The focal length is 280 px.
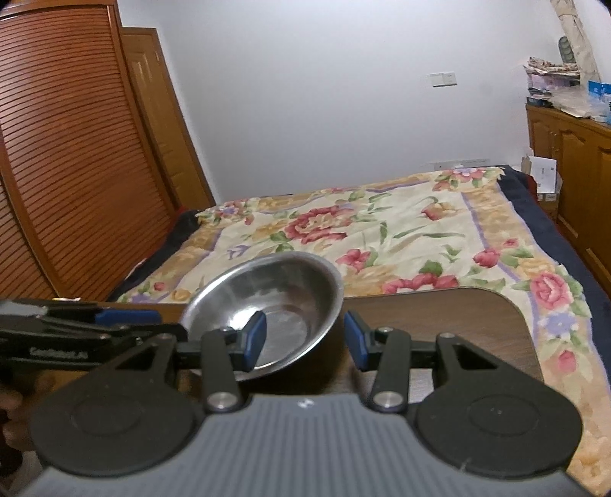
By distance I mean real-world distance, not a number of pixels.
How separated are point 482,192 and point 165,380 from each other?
1063 millimetres

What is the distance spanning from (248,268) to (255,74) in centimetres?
195.6

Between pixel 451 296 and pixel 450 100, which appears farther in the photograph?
pixel 450 100

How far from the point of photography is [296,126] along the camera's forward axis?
1.83m

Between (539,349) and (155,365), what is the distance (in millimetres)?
546

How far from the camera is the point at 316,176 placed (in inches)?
78.57

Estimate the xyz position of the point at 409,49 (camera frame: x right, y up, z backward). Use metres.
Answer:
(0.657, 1.270, -1.347)

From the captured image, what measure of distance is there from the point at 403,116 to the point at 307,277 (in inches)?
69.93

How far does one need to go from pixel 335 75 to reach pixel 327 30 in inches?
13.00

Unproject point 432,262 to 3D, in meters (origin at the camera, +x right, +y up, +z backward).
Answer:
(0.317, -0.024, -0.653)

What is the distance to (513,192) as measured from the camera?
78.3 centimetres

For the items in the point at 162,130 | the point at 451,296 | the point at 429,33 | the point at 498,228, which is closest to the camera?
the point at 451,296

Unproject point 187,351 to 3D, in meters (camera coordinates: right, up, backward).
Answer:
(-0.042, -0.036, -0.091)

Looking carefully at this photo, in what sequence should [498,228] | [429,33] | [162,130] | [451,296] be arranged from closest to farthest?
[451,296] → [498,228] → [429,33] → [162,130]

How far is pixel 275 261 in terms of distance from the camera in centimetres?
22.4

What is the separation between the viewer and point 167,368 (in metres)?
0.07

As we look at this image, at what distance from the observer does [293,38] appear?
58.47 inches

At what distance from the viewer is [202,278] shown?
90.6 cm

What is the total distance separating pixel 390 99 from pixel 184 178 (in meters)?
1.60

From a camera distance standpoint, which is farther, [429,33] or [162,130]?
[162,130]

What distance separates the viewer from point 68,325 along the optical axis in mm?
114

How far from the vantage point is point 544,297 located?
0.42 meters

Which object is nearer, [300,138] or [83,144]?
[83,144]
